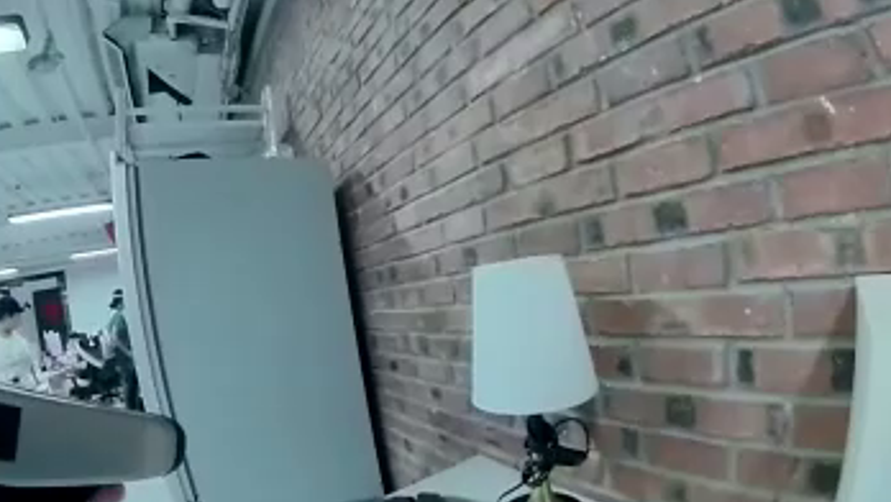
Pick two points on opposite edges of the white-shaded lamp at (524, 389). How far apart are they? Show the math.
Real size ≈ 15.0 cm
Edges: (472, 389), (597, 389)
Size in the image = 597 - 472 = 125 px
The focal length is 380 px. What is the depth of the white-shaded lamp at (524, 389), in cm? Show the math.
Depth = focal length · real size / size in the image = 380 · 15.0 / 125 = 45.6 cm
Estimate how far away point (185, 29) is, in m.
1.577
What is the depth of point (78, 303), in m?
4.058
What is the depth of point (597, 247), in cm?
48.8
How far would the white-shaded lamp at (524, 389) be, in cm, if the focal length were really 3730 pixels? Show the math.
Depth = focal length · real size / size in the image = 3730 · 15.0 / 125 = 447.6 cm
